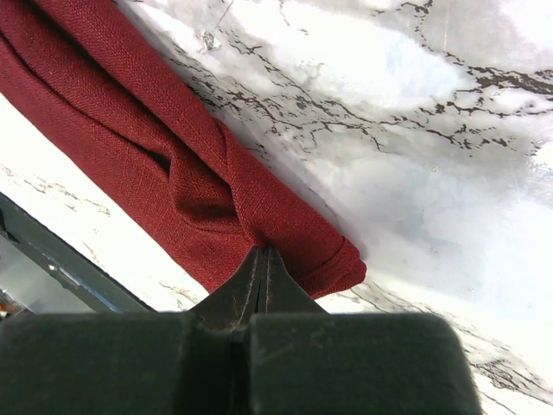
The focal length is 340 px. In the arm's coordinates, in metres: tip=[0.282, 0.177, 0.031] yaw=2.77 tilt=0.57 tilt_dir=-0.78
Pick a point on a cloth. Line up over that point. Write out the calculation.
Cloth: at (81, 73)
Spot straight below the gripper: (285, 230)
Gap right in the picture ≈ -0.088 m
Gap up in the picture ≈ 0.066 m
Picture right, in the arm's axes = (cos(yaw), sin(yaw)) = (cos(2.77), sin(2.77)) = (-0.932, 0.363)
Picture up, in the arm's axes = (-sin(yaw), cos(yaw)) = (-0.363, -0.932)
Move = gap right × picture right + gap up × picture up = -0.088 × (-0.932, 0.363) + 0.066 × (-0.363, -0.932) = (0.058, -0.093) m
New position = tip + move = (0.282, 0.177) + (0.058, -0.093) = (0.340, 0.084) m
Distance to move = √(0.058² + (-0.093)²) = 0.110 m
Lined up before the move (within 0.02 m)? 0.110 ≥ 0.02, so no
